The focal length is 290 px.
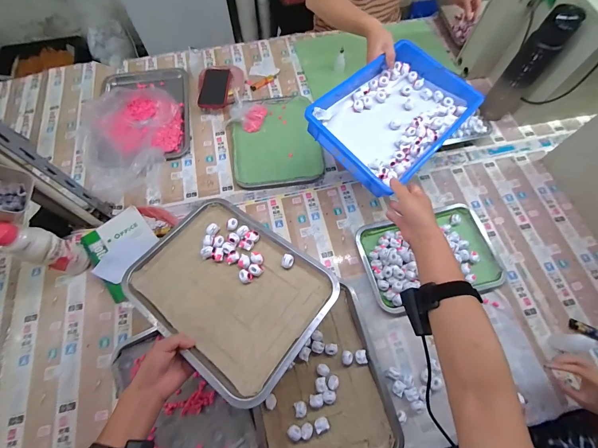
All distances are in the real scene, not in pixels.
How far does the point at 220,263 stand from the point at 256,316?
12.8 cm

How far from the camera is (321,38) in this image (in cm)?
96.7

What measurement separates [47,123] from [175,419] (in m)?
0.92

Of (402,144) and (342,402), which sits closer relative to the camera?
(342,402)

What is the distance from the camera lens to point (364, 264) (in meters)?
0.66

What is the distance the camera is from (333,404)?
1.825 feet

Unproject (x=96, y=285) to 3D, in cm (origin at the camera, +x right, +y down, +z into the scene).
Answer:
(-46.0, 14.0, 64.9)

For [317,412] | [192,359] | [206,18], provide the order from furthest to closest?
[206,18], [317,412], [192,359]

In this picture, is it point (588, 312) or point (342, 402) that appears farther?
point (588, 312)

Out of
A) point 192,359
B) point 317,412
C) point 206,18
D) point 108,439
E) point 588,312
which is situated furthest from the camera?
point 206,18

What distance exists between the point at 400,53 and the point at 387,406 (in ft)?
2.62

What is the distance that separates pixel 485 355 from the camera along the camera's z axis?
30.7 centimetres

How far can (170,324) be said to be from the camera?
1.630 feet

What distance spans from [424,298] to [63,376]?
697 mm

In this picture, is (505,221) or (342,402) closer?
(342,402)

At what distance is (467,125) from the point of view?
0.78 meters

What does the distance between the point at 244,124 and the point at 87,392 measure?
711 mm

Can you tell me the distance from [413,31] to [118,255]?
113.4 cm

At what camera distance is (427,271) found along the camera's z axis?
41.0cm

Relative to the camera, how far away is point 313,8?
28.76 inches

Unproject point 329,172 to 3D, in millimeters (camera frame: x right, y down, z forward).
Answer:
(81, -138, 771)

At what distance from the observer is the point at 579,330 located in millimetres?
600

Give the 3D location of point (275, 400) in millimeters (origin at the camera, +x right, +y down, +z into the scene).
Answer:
(-46, 345, 557)
